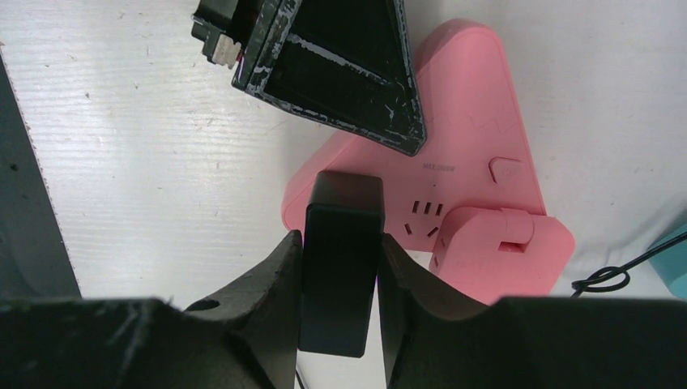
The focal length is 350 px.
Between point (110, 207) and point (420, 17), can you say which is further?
point (110, 207)

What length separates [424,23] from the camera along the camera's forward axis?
18.4 cm

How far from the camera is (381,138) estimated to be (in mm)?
151

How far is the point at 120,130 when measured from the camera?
20.5 centimetres

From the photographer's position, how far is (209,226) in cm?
22.9

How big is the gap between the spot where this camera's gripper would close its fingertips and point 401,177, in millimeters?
49

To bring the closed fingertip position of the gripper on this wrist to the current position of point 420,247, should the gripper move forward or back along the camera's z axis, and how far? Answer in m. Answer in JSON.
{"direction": "forward", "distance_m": 0.045}

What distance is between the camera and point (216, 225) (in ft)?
0.752

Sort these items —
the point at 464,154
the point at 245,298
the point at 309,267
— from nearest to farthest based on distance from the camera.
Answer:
the point at 245,298, the point at 309,267, the point at 464,154

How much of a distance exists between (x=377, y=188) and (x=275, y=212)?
0.091 m

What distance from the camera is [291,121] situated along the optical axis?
20.4cm

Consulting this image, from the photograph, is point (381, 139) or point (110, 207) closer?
point (381, 139)

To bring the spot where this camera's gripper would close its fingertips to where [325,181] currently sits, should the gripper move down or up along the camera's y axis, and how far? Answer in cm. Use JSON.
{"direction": "up", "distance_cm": 2.5}

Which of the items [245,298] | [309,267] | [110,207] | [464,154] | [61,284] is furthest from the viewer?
[61,284]

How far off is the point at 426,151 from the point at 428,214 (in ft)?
0.116

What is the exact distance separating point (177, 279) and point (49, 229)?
0.290 feet

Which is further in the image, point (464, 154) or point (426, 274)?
point (464, 154)

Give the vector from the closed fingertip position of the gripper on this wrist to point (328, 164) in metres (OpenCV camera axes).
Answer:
(-0.006, -0.034, 0.024)

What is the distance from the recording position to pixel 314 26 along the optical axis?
0.120 meters

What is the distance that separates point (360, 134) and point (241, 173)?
0.098 meters

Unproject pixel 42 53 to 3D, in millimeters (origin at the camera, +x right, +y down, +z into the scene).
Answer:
(-165, -78, 189)

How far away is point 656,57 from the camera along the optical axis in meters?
0.192

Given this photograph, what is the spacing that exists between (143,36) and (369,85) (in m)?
0.134

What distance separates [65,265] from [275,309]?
23.8 centimetres

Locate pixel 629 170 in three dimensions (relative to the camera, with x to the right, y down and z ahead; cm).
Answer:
(17.8, -1.7, 21.6)

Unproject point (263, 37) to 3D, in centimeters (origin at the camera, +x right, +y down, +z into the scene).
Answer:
(-2.6, -5.1, 11.0)

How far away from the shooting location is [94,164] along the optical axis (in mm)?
213
